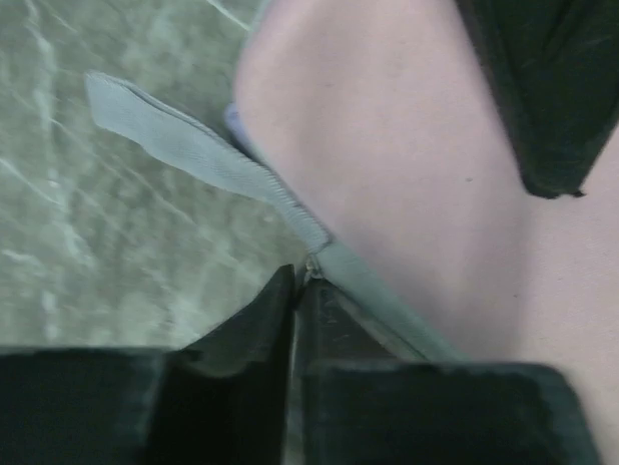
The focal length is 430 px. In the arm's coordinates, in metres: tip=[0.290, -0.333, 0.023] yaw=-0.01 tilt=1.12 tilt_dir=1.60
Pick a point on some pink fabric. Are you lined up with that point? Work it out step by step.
Pink fabric: at (590, 285)
Where the gripper would land, going straight down: (304, 280)
Gap right in the picture ≈ 0.085 m
Gap up in the picture ≈ -0.004 m
Picture right, in the arm's axes = (cos(yaw), sin(yaw)) = (cos(-0.01), sin(-0.01)) = (1.000, -0.010)
Picture up, in the arm's axes = (-sin(yaw), cos(yaw)) = (0.010, 1.000)
Move = gap right · picture right + gap up · picture up = 0.085 · (1.000, -0.010) + (-0.004) · (0.010, 1.000) = (0.085, -0.005) m
New position = tip + move = (0.290, -0.333) + (0.085, -0.005) = (0.375, -0.338) m
Length of the move = √(0.085² + (-0.005)²) = 0.085 m
Lined up (within 0.02 m)? 0.085 ≥ 0.02, so no
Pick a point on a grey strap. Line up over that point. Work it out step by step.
Grey strap: at (130, 113)
Where the gripper would land, going straight down: (304, 280)
Gap right in the picture ≈ -0.065 m
Gap up in the picture ≈ 0.060 m
Picture right, in the arm's axes = (cos(yaw), sin(yaw)) = (cos(-0.01), sin(-0.01)) = (1.000, -0.010)
Picture up, in the arm's axes = (-sin(yaw), cos(yaw)) = (0.010, 1.000)
Move = gap right · picture right + gap up · picture up = -0.065 · (1.000, -0.010) + 0.060 · (0.010, 1.000) = (-0.064, 0.061) m
New position = tip + move = (0.290, -0.333) + (-0.064, 0.061) = (0.226, -0.272) m
Length of the move = √((-0.064)² + 0.061²) = 0.088 m
Lined up already (within 0.02 m)? 0.088 ≥ 0.02, so no
